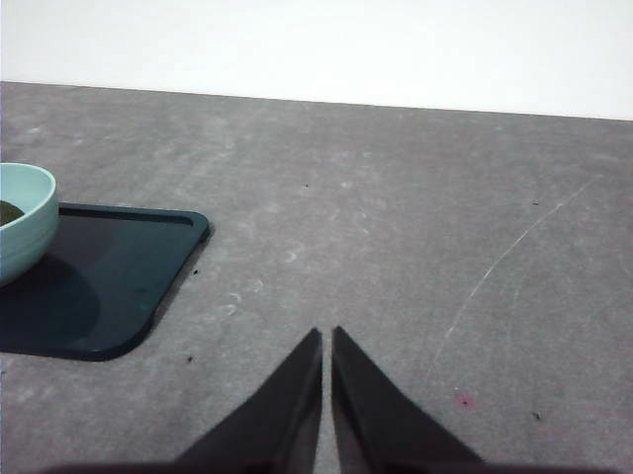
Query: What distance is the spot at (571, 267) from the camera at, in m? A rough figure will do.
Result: 0.35 metres
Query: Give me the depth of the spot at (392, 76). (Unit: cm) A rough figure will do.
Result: 65 centimetres
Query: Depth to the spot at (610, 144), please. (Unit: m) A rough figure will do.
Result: 0.56 metres
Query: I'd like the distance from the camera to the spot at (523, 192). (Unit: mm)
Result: 449 millimetres
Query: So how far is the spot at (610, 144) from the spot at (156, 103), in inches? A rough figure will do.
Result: 24 inches
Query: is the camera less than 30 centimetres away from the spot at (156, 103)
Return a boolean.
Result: False
